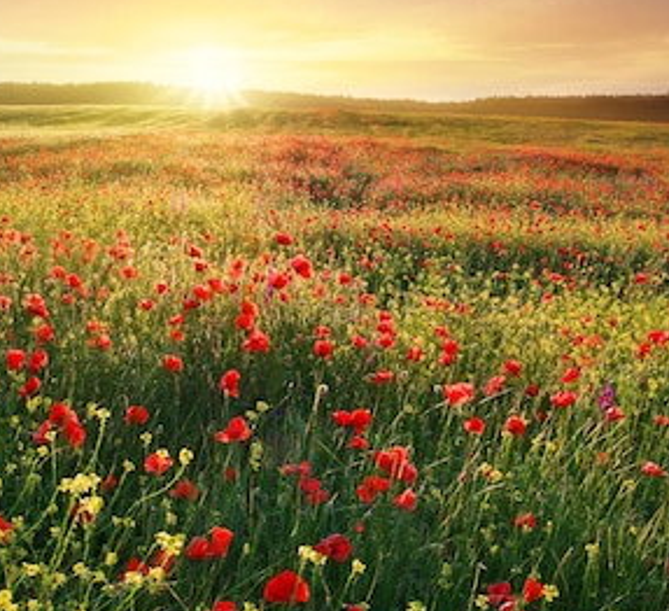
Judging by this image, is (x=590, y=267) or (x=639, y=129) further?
(x=639, y=129)

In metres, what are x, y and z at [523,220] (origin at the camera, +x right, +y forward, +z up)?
(2.54, 11.59, 1.23)

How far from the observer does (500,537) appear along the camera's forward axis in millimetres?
3448

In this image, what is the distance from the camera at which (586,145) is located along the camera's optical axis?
3417 centimetres

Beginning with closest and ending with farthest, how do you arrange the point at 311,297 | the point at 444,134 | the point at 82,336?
the point at 82,336 < the point at 311,297 < the point at 444,134

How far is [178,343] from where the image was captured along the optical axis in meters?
4.62

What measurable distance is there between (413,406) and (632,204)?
12492 millimetres

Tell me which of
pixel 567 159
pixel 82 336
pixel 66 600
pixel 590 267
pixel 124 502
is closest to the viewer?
pixel 66 600

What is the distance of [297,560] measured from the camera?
305 centimetres

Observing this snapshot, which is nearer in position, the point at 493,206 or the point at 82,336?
the point at 82,336

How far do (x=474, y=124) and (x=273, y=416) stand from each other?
40.5 m

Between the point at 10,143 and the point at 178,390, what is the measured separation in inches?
832

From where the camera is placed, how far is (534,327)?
5844 millimetres

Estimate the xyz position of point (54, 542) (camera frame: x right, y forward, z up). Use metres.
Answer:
(-1.03, 2.98, -0.86)

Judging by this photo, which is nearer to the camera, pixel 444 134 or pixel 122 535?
pixel 122 535

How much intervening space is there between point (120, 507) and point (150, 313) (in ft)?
5.78

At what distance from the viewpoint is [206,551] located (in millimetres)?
2532

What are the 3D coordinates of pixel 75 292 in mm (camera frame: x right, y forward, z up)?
(-1696, 5145, 82)

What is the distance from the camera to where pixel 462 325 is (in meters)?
5.80

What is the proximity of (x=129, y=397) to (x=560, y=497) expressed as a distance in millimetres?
2010

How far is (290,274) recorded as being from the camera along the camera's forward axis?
5.49m

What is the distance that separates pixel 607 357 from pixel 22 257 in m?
4.05

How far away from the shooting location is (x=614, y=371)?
5.29 m
